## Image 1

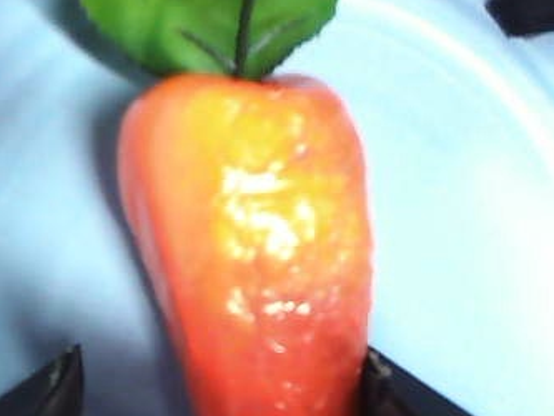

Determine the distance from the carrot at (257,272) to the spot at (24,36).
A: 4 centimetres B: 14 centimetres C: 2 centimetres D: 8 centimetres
D
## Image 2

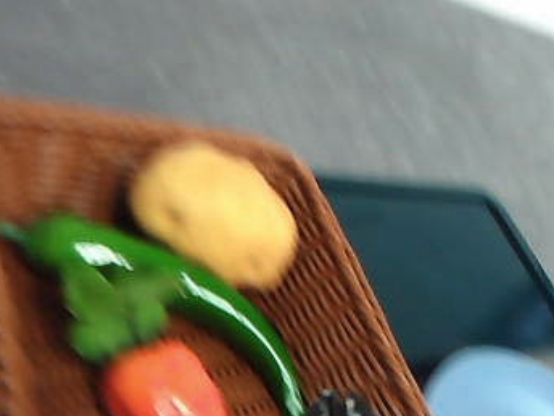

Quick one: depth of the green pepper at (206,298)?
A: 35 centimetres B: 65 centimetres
A
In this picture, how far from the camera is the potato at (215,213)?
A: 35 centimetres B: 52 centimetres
A
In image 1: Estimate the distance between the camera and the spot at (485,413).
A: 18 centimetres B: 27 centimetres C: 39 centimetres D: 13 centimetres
A
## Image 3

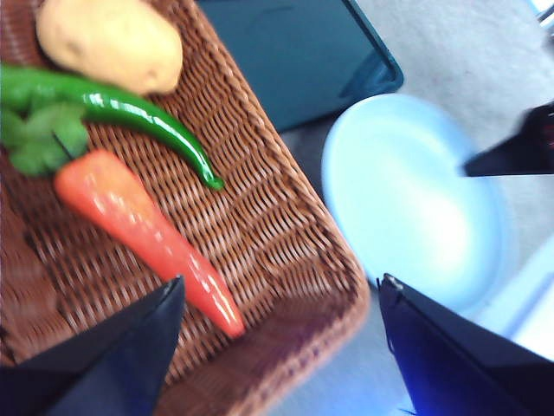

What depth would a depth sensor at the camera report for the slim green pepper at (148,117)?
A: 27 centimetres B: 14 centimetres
A
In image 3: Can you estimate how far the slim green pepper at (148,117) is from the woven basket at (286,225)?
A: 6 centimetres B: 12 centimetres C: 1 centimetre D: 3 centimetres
B
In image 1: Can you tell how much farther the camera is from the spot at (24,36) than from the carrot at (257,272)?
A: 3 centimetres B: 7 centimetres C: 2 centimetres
A
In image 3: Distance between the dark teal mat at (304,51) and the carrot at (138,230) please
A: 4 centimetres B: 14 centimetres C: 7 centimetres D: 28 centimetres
D
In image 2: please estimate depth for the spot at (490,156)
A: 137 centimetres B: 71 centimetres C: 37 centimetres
B
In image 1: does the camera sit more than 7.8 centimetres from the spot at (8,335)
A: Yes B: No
A
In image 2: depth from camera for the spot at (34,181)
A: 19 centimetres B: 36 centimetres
B
